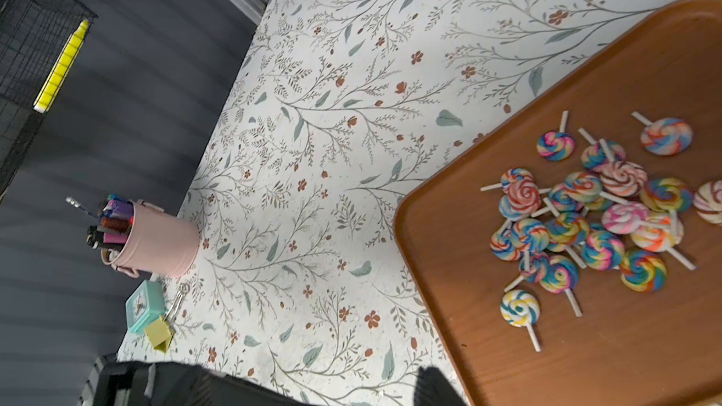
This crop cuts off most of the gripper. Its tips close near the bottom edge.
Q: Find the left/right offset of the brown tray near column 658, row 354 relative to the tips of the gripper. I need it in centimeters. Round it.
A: 22 cm right, more or less.
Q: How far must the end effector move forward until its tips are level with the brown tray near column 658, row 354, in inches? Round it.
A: Approx. 4 in.
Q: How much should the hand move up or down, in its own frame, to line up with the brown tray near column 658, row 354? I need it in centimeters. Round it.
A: It's 11 cm down in the gripper's frame.
